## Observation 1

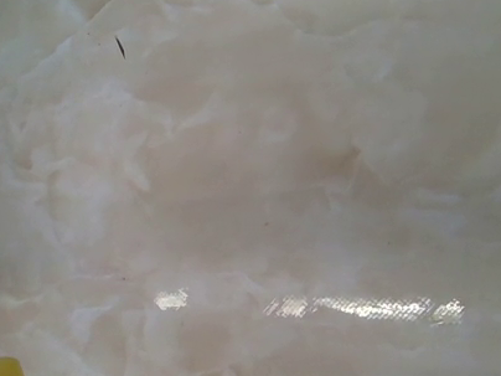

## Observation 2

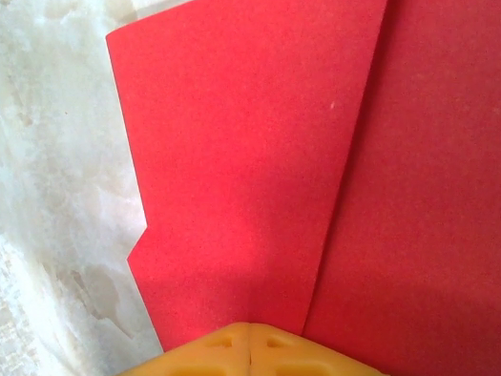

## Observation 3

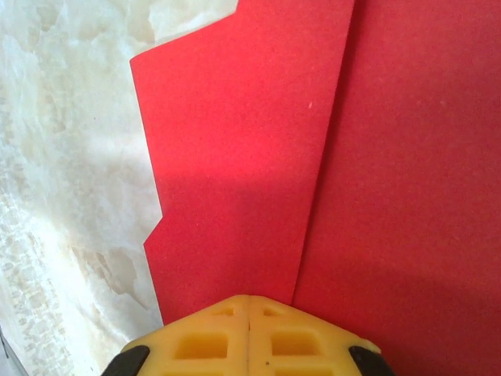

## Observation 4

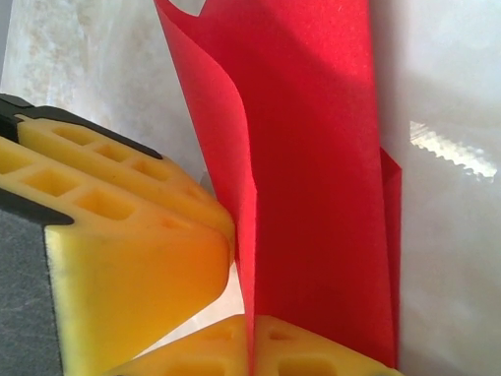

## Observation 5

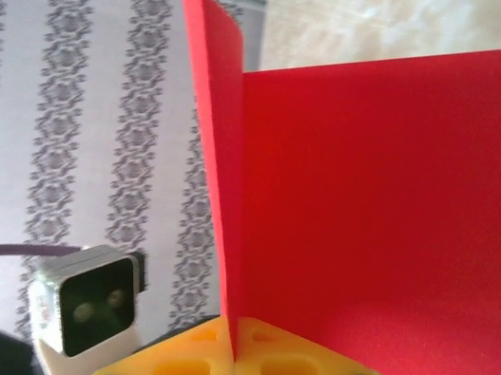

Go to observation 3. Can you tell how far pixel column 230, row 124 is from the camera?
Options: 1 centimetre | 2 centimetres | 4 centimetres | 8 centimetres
8 centimetres
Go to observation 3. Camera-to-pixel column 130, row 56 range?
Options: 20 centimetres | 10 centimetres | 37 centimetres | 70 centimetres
10 centimetres
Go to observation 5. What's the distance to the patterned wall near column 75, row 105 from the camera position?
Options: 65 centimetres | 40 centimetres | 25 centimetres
65 centimetres
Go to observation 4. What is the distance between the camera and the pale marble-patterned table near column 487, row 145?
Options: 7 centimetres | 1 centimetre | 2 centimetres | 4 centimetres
7 centimetres
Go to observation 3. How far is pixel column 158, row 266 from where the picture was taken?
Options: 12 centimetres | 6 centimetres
12 centimetres
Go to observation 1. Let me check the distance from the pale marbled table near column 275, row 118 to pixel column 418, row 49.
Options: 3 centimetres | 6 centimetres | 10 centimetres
6 centimetres
